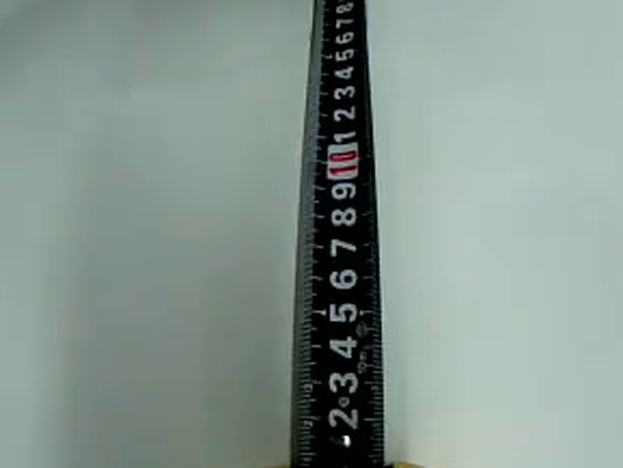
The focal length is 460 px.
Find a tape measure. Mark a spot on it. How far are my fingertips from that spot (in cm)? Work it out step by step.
Where the fingertips would meet: at (360, 461), depth: about 12.5 cm
Tape measure: at (341, 432), depth: about 11.6 cm
Ahead = object depth - fingertip depth = 11.6 - 12.5 = -0.9 cm
Right of the fingertips: about -0.6 cm
Down from the fingertips: about -1.3 cm
Distance = sqrt(ahead^2 + right^2 + down^2) = sqrt((-0.9)^2 + (-0.6)^2 + (-1.3)^2) = 1.7 cm
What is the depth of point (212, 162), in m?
0.163
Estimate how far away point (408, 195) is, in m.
0.158
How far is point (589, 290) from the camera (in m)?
0.147
